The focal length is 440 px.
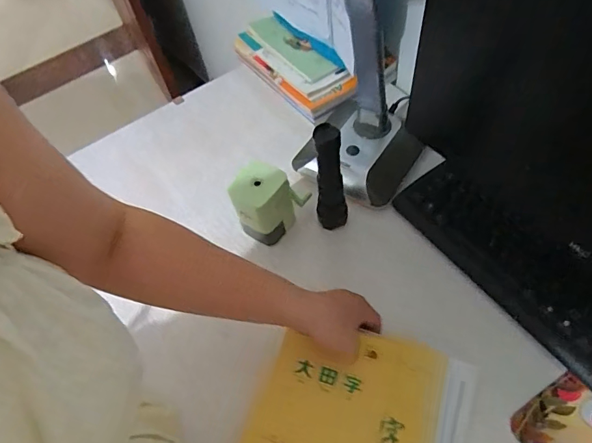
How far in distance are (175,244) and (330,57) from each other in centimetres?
50.6

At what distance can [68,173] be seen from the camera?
314 millimetres

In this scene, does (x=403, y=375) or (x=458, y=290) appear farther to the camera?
(x=458, y=290)

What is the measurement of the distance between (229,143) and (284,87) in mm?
138

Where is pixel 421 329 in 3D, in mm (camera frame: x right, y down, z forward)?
(156, 134, 545)

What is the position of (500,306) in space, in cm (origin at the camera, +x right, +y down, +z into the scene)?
(25.0, 10.5, 53.6)

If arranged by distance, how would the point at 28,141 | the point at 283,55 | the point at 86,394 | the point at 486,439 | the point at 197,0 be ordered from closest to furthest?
the point at 86,394 → the point at 28,141 → the point at 486,439 → the point at 283,55 → the point at 197,0

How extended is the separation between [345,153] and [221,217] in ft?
0.692

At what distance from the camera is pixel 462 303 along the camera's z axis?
21.67 inches

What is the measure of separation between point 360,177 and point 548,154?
0.241 meters

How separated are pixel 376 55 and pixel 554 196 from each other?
11.29 inches

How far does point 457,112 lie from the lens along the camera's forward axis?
574 millimetres

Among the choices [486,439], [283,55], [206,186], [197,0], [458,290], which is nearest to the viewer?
[486,439]

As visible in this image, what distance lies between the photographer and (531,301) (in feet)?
1.711

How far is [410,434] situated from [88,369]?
1.141 ft

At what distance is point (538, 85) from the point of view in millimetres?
499

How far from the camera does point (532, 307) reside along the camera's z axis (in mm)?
519

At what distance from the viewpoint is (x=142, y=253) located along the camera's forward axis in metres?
0.405

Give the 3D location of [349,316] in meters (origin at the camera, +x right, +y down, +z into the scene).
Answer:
(0.055, 0.098, 0.452)

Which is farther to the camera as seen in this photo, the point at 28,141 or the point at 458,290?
the point at 458,290

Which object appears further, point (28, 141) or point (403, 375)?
point (403, 375)

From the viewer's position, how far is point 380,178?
635 millimetres

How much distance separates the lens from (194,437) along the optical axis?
0.476 m
